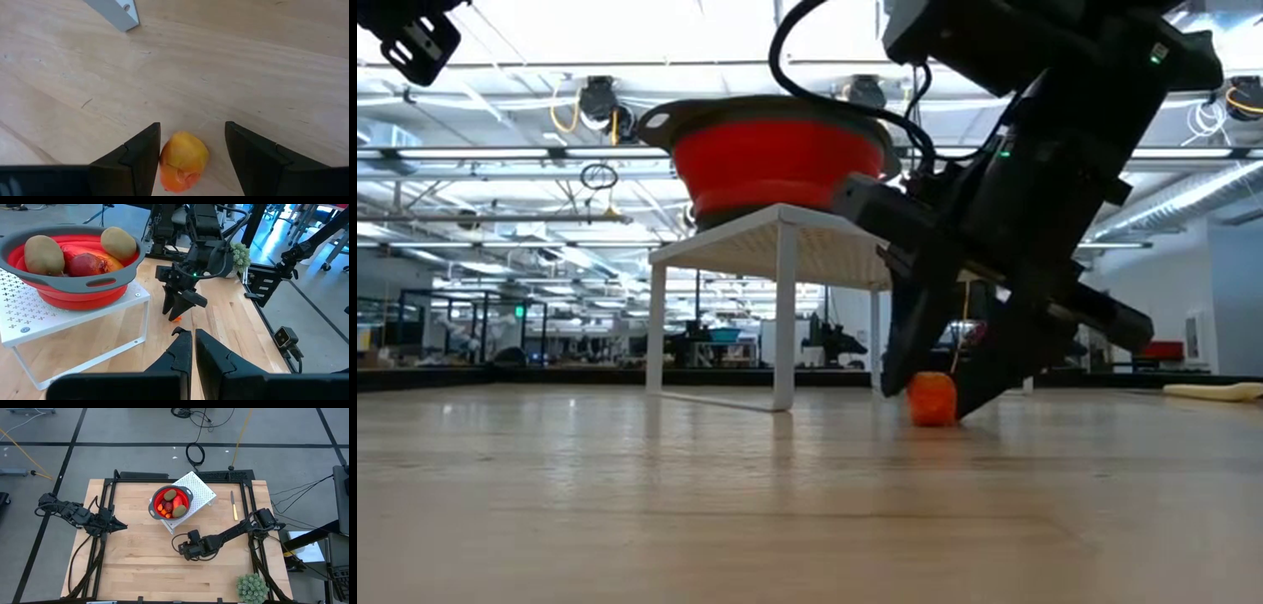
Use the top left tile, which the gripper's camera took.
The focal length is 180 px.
Input: As viewed from the wrist camera, by how much is the small orange fruit near x=183, y=161 above or below the gripper's line? Roughly is fine. Write numbers in words.
Output: Down one centimetre
